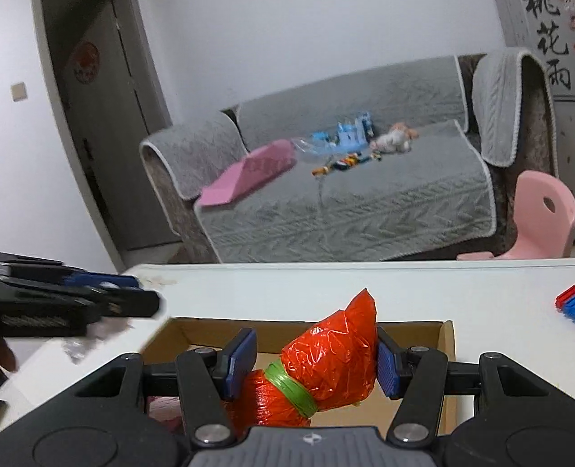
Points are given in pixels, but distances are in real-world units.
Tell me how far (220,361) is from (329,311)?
307 mm

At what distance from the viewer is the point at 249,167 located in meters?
1.242

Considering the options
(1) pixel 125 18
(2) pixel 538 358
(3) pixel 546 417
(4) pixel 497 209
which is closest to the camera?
(3) pixel 546 417

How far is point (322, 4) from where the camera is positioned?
4.564 feet

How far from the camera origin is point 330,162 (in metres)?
1.292

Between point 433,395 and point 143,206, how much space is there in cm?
253.1

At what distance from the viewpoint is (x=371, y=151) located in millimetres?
1275

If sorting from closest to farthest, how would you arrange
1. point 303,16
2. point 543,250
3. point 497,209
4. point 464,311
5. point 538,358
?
point 538,358 < point 464,311 < point 543,250 < point 497,209 < point 303,16

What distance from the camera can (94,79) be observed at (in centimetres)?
194.4

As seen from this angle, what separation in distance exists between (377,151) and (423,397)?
1267mm

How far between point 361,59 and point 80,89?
2.008 m

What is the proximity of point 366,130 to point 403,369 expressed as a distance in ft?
4.662

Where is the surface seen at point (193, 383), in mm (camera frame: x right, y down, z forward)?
(-24, 37, 77)

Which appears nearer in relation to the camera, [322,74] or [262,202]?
[262,202]

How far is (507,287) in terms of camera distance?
0.323 m

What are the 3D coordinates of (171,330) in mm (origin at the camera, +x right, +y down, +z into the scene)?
(-143, 115, 381)

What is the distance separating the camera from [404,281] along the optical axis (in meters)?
0.400

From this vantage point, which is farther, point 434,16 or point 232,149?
point 232,149

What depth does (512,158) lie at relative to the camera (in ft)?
2.523

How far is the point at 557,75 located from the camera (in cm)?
74.7

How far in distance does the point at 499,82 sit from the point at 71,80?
2687 mm

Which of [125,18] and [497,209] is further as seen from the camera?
[125,18]

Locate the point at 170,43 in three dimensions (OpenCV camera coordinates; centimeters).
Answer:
(-75.5, -120.4, 179.4)
